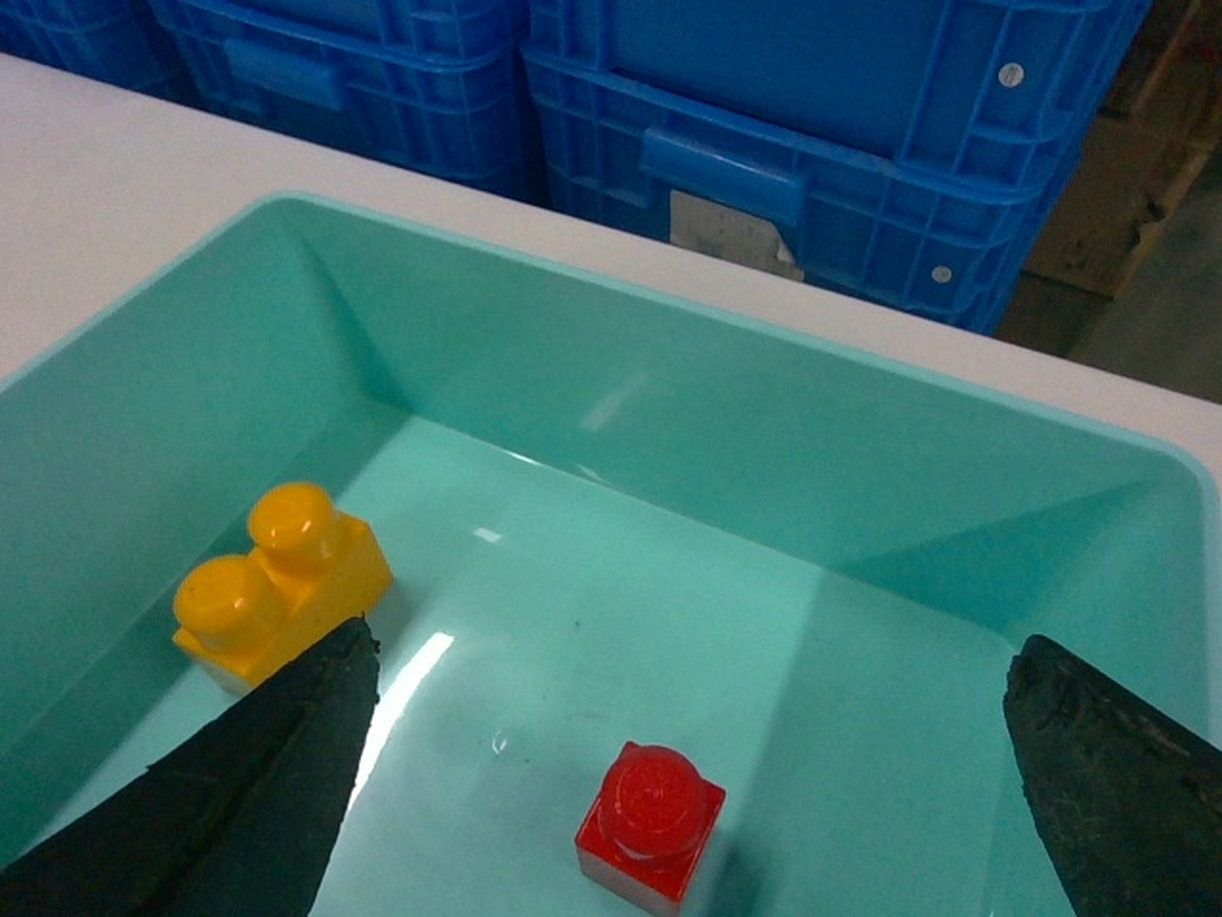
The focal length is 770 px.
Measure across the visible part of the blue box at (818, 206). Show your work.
True size ≈ 29.9 cm
Opposite edges: (545, 129), (1008, 260)
Size in pixels = √((1008 − 545)² + (260 − 129)²) = 481 px
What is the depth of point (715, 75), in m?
0.419
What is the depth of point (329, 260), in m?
0.294
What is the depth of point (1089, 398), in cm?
35.6
